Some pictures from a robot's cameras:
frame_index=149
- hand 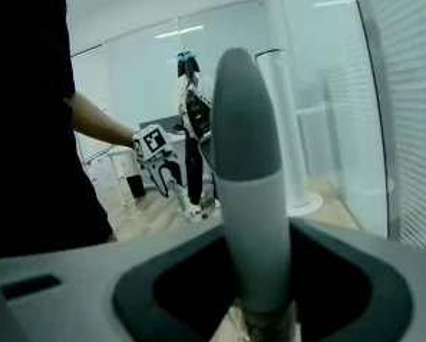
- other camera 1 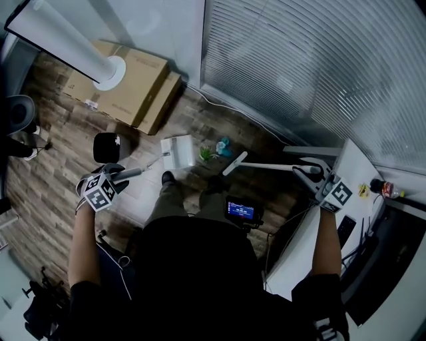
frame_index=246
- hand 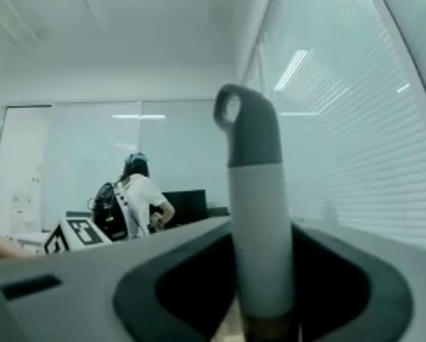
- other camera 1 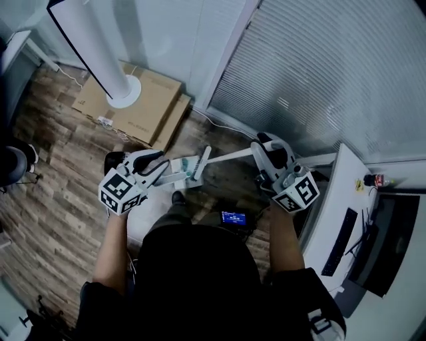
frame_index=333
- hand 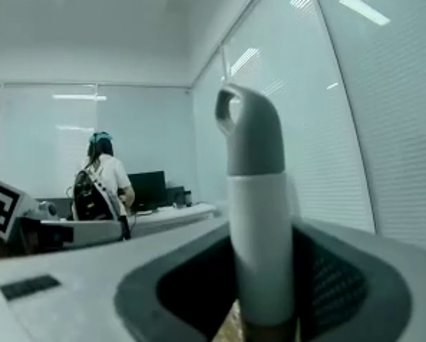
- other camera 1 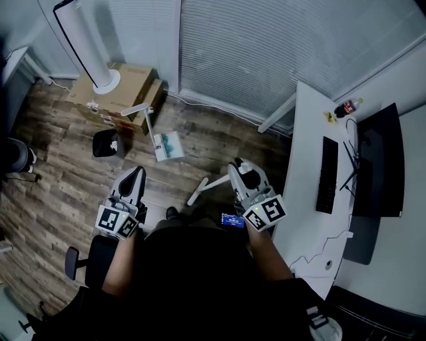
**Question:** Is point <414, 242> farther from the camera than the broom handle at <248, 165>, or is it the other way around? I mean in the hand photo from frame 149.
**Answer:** My answer is point <414, 242>.

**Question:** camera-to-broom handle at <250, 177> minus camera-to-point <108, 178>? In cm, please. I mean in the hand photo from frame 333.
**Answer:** Looks like -165.0 cm.

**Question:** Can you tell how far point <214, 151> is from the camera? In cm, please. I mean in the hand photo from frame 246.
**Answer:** Around 255.6 cm.

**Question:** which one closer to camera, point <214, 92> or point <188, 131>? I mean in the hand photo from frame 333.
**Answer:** Point <214, 92> is nearer.

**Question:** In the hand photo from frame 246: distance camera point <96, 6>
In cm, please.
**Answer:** It's about 236.9 cm away.

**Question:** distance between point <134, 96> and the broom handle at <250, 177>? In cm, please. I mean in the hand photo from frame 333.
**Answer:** Approximately 290.2 cm.

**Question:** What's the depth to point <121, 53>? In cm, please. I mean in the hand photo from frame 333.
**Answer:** 259.2 cm, roughly.

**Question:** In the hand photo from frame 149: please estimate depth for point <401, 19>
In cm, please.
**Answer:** Roughly 24.5 cm from the viewpoint.

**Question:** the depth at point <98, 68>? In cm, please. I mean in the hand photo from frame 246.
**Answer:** Maybe 271.9 cm.

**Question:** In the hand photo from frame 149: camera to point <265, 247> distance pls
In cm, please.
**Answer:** I'd estimate 9.2 cm.

